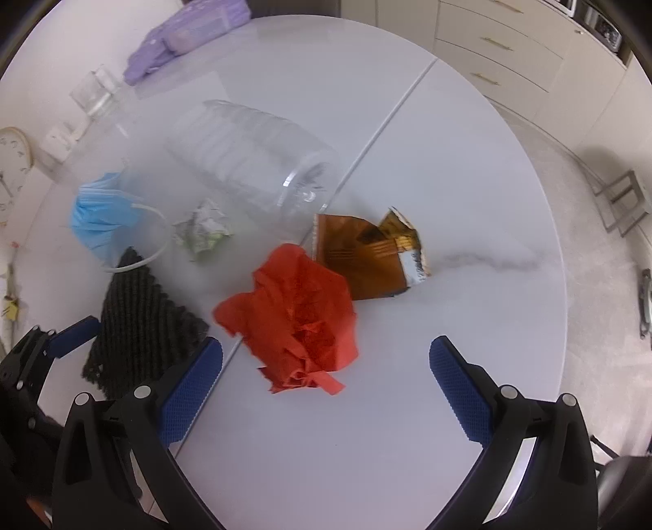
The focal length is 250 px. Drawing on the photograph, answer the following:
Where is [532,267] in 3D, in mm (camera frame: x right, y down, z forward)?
(149, -1, 136)

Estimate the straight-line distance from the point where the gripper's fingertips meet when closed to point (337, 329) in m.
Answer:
0.010

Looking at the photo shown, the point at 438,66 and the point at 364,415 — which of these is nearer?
the point at 364,415

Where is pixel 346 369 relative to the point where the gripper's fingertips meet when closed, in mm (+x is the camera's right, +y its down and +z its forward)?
(11, 20, 4)

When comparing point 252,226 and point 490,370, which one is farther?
point 252,226

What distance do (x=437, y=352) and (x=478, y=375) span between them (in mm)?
29

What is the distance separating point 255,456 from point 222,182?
0.166 m

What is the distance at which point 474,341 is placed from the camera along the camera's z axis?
0.129 metres

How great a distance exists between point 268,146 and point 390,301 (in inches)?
4.25

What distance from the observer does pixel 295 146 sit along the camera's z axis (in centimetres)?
11.2

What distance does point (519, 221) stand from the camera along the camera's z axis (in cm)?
14.6

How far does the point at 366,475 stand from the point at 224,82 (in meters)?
0.422

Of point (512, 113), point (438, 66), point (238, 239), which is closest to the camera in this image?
point (238, 239)

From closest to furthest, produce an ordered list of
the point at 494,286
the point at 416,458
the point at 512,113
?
1. the point at 416,458
2. the point at 494,286
3. the point at 512,113

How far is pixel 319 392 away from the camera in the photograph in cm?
13.2

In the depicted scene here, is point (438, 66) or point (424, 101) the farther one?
point (438, 66)

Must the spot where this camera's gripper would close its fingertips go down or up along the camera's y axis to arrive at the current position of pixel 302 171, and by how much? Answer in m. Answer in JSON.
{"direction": "up", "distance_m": 0.082}

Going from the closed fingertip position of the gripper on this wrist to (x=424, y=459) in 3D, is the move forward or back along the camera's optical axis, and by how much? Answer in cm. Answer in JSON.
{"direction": "back", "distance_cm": 1.9}

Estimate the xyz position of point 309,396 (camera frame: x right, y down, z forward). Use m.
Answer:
(-0.009, 0.073, 0.131)

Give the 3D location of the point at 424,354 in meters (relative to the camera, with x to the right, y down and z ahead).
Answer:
(0.057, 0.049, 0.131)

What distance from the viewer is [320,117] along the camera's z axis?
19.4 cm

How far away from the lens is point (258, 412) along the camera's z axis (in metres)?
0.131

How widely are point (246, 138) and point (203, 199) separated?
0.278ft

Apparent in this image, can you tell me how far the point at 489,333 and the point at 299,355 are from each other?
116mm

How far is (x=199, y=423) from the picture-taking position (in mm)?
131

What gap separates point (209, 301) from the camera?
0.509 ft

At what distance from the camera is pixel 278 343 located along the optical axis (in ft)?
0.342
